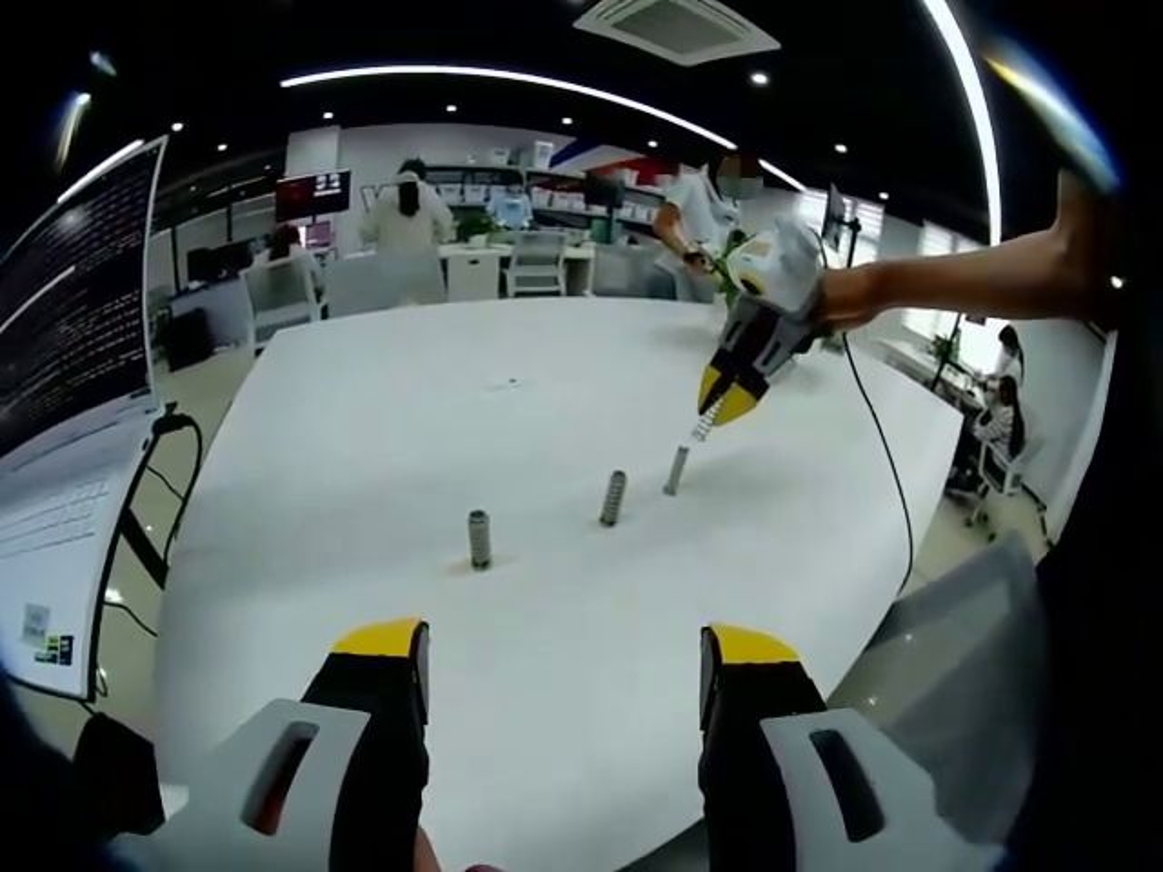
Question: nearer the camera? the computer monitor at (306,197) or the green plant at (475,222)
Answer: the computer monitor

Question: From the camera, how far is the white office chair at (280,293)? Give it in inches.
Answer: approx. 67.8 inches

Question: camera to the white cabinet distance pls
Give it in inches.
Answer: approx. 107.0 inches

